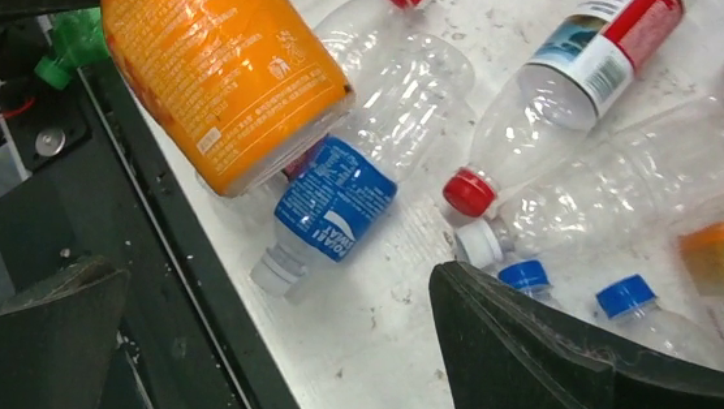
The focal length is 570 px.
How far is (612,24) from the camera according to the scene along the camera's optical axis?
0.387m

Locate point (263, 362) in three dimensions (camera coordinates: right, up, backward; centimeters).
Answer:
(-7.4, -11.8, -41.7)

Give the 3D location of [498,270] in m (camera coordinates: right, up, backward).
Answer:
(0.090, -0.045, -0.399)

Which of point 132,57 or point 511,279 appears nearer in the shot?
point 132,57

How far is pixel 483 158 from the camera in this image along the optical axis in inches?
15.95

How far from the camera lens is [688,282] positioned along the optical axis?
40.0 cm

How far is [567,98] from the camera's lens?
38.5cm

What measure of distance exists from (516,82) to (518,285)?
0.139 metres

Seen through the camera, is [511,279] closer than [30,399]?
No

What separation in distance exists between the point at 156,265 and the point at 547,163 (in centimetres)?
30.4

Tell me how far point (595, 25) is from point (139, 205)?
36.8 centimetres

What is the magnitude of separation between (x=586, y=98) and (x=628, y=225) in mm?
87

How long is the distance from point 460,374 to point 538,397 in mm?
40

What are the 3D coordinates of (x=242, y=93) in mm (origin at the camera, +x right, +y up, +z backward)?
(-37, 35, -172)

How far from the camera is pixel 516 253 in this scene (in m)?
0.392

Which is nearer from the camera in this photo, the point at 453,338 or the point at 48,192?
the point at 453,338

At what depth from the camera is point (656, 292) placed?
400mm

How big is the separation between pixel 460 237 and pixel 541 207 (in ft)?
0.185

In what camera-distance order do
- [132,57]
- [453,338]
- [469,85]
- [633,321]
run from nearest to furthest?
1. [453,338]
2. [132,57]
3. [633,321]
4. [469,85]

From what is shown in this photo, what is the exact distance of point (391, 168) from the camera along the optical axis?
0.406m

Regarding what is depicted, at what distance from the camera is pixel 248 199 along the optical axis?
0.433 metres

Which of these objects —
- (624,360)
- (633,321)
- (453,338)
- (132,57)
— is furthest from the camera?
(633,321)

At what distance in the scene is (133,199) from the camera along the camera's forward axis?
46.3 centimetres
